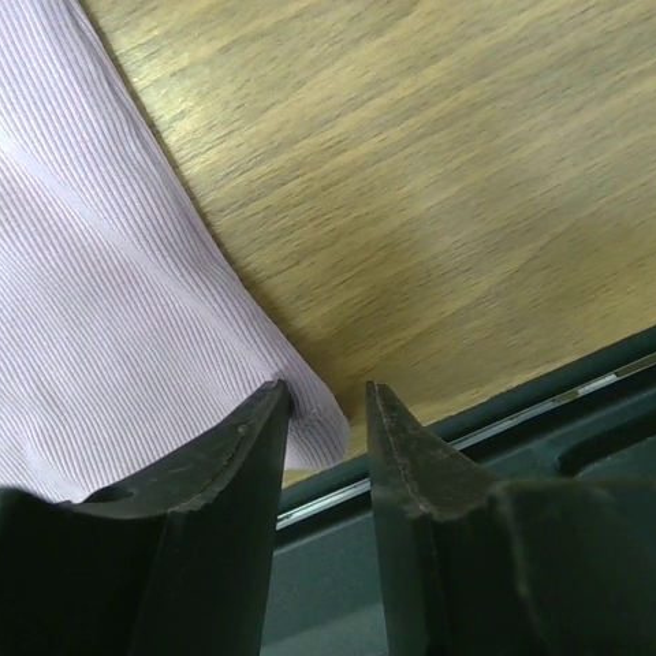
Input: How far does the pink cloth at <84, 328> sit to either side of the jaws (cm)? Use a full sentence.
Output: The left-right offset of the pink cloth at <84, 328> with respect to the end effector is 7.0 centimetres to the left.
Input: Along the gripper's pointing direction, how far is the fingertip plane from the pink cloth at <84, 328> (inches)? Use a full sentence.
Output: The gripper's remaining advance to be level with the pink cloth at <84, 328> is 0.7 inches.
